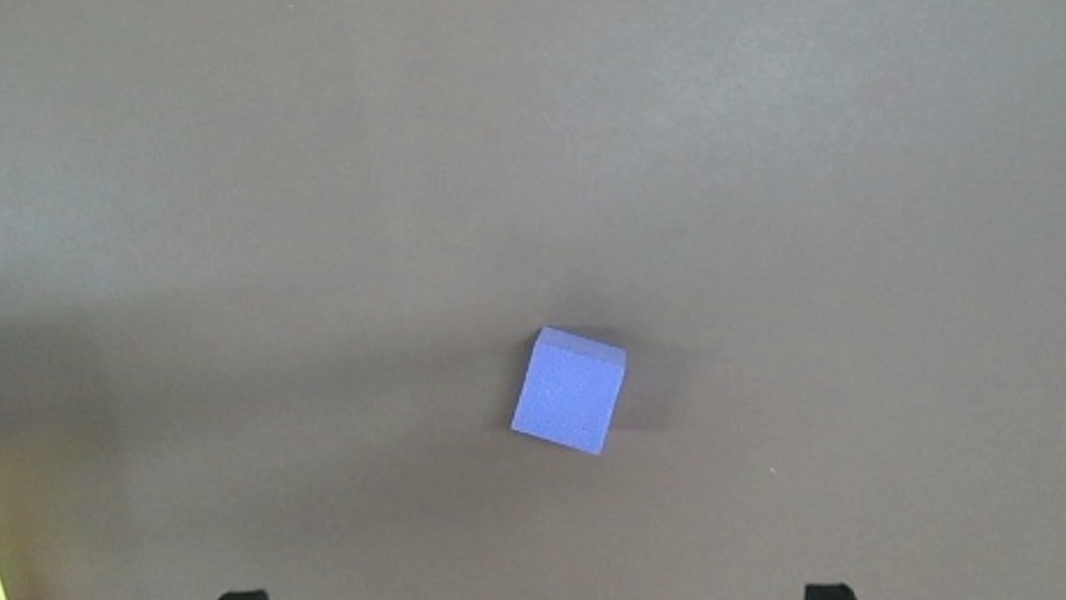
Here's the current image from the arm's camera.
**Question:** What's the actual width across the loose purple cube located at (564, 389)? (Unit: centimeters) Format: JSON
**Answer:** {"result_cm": 6.2}

